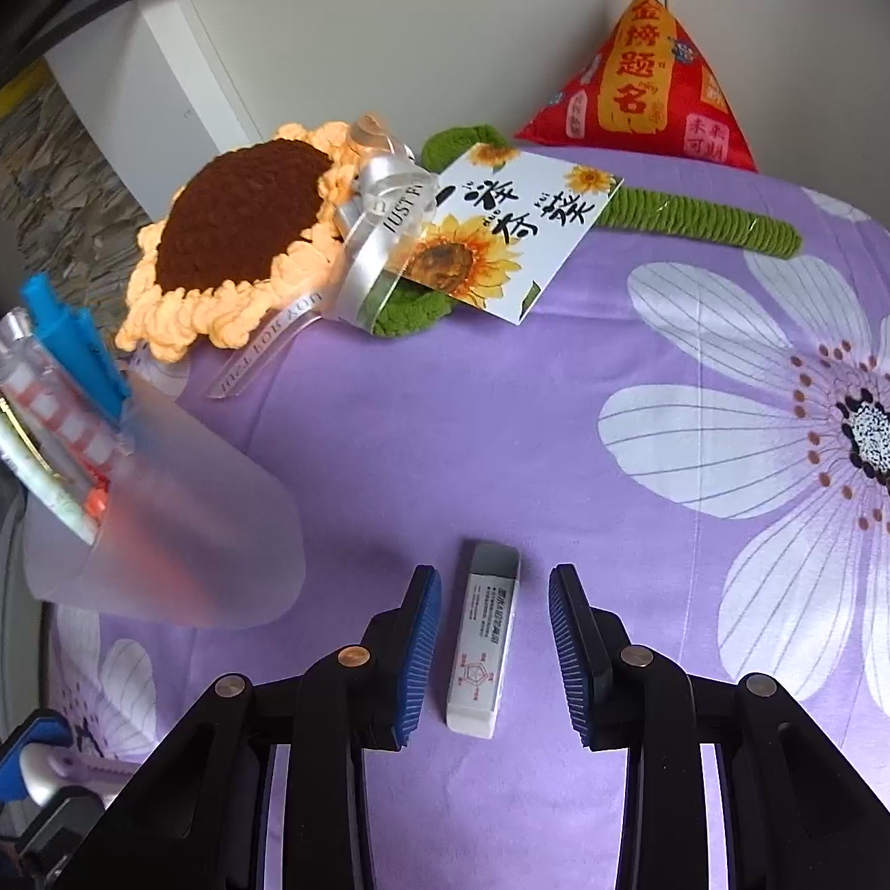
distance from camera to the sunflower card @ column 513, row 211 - 17 cm
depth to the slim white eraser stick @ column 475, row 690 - 12 cm
